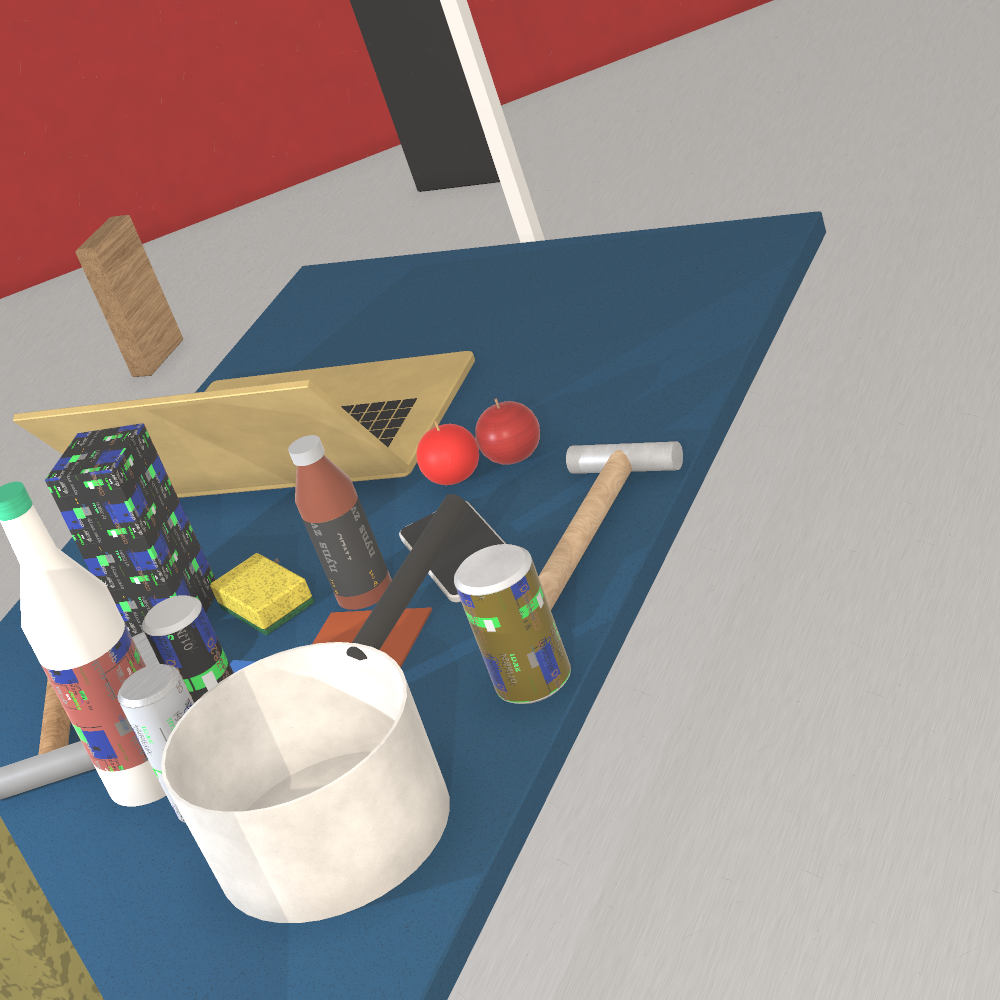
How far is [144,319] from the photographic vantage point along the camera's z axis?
182.10 inches

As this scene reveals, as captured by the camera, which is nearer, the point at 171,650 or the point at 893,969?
the point at 171,650

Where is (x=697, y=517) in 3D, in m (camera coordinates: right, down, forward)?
(0.331, 0.029, 3.500)

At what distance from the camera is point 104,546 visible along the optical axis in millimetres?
1927

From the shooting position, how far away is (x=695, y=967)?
2641 millimetres

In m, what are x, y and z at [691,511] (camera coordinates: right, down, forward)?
(0.323, 0.019, 3.521)

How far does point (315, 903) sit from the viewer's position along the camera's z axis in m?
1.568

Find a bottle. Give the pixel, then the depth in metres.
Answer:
(338, 527), 1.878 metres

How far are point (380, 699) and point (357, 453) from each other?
0.433m

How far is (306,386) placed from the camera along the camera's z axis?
6.315ft

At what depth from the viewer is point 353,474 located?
2.114m

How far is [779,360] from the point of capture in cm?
385.5

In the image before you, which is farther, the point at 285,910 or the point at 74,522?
the point at 74,522

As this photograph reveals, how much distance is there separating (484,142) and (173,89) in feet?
2.746

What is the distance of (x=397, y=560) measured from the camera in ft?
6.478

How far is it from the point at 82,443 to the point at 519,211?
1996mm

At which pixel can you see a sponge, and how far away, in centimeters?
[262,593], 194.2 centimeters

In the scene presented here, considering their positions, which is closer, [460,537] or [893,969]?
[460,537]

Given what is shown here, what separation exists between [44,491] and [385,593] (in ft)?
9.083
